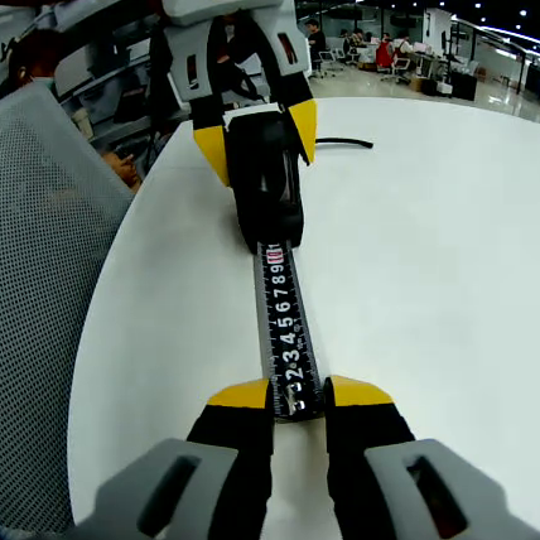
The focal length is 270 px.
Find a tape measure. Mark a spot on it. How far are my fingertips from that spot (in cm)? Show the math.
Where the fingertips would meet: at (309, 376), depth ≈ 12.5 cm
Tape measure: at (295, 380), depth ≈ 11.5 cm
Forward = object depth - fingertip depth = 11.5 - 12.5 = -1.0 cm
Right of the fingertips ≈ -0.7 cm
Down from the fingertips ≈ -0.3 cm
Distance = sqrt(forward^2 + right^2 + down^2) = sqrt((-1.0)^2 + (-0.7)^2 + (-0.3)^2) = 1.3 cm
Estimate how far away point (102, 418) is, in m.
0.105
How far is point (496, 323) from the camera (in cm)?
13.9
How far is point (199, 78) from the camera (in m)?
0.141
